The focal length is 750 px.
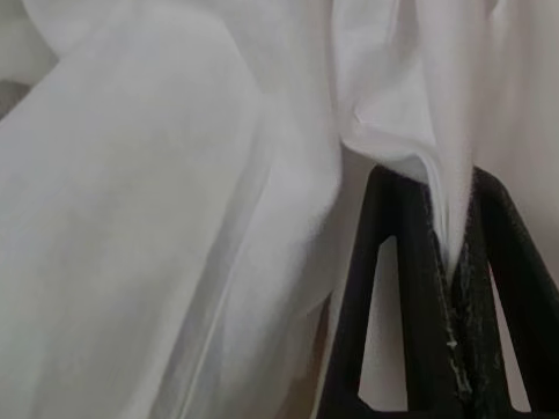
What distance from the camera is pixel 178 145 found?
0.406ft

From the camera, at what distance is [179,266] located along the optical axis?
0.120 m

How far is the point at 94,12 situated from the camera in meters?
0.133

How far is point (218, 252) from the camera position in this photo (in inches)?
4.70

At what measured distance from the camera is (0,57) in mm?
142

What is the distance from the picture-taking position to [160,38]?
0.129 meters
